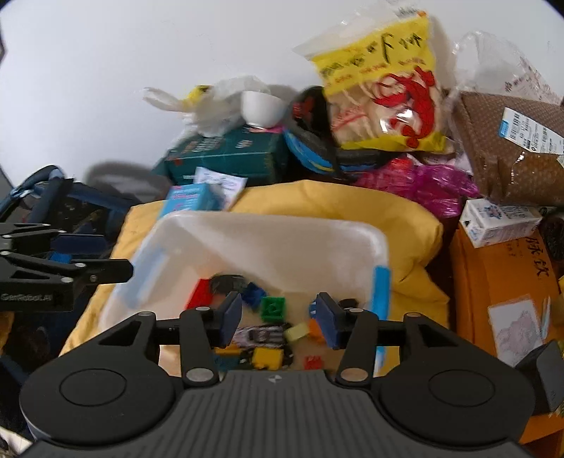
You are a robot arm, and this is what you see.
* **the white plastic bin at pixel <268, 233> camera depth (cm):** 29.7
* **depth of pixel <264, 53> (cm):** 48.0
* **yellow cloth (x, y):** <405, 226>
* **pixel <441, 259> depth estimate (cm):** 36.1
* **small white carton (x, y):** <497, 222>
